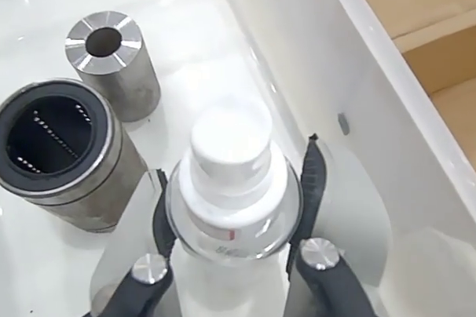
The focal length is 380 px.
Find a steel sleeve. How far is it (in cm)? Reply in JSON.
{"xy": [111, 65], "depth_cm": 17.8}
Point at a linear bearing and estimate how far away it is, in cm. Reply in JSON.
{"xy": [60, 151], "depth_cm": 17.6}
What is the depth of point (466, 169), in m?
0.109
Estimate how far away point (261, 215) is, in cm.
9.1
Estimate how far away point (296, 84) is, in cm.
20.4
